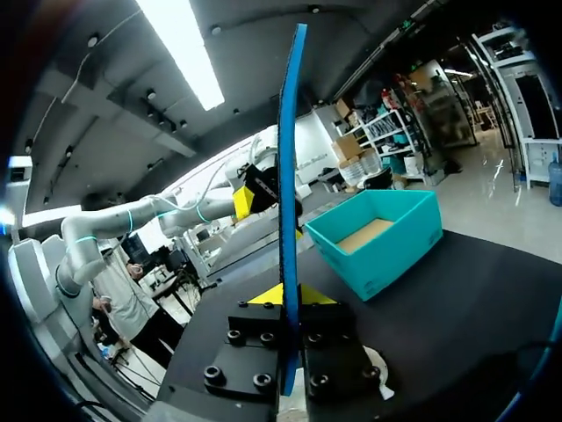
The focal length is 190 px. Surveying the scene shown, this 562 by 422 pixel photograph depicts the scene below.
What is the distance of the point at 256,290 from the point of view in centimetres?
67.8

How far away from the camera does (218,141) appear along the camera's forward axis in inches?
172.06

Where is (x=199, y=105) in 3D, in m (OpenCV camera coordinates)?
(-1.949, -2.302, 2.982)

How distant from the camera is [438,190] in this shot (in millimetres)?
2174

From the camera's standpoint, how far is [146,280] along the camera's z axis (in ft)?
12.483

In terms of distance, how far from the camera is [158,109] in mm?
2209

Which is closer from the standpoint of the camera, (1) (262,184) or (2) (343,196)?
(1) (262,184)

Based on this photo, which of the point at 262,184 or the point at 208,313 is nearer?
the point at 262,184

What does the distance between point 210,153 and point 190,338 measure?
479.7 centimetres

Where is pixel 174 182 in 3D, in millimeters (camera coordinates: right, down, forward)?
(-3296, -944, 4291)

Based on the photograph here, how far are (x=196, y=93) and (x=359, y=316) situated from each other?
7.687 ft

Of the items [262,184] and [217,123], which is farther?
[217,123]

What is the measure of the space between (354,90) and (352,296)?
5039 mm

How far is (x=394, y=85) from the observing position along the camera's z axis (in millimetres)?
2145

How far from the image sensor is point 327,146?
4.766 metres

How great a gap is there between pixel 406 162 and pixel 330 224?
3086 mm

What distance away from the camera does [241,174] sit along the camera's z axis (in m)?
0.266

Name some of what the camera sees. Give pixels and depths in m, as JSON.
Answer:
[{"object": "insole", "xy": [290, 176], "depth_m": 0.079}]
